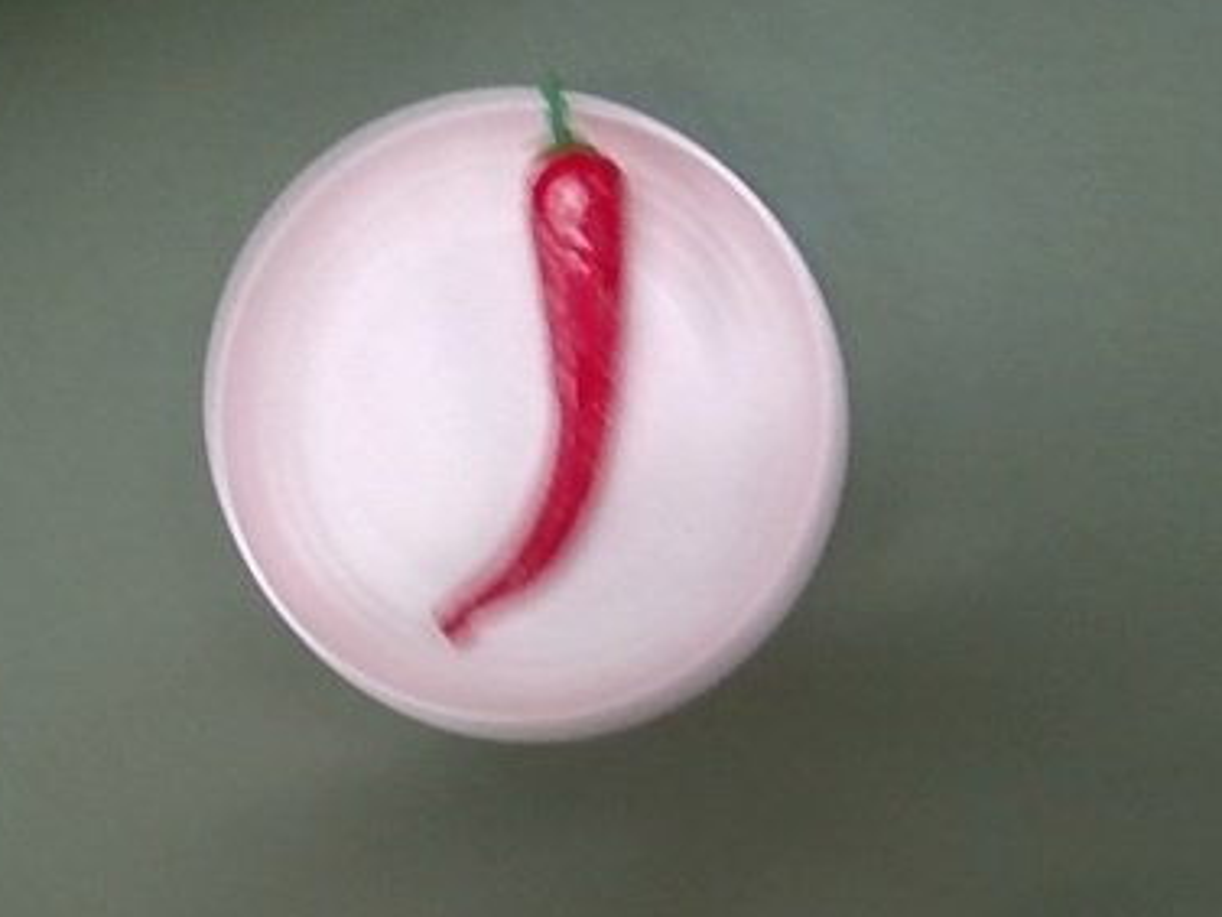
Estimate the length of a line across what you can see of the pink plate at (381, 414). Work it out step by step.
Actual size ≈ 19.9 cm
Edges: (524, 89), (524, 736)
Apparent size = 736 − 89 = 647 px
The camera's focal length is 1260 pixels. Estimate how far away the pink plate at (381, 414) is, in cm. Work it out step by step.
Distance = focal length × actual size ÷ apparent size = 1260 × 19.9 ÷ 647 = 38.8 cm
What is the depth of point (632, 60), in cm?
39.0
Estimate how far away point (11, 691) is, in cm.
45.0
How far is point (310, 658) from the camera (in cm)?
43.3
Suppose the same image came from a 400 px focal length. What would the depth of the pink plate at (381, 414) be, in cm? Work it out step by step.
Distance = focal length × actual size ÷ apparent size = 400 × 19.9 ÷ 647 = 12.3 cm
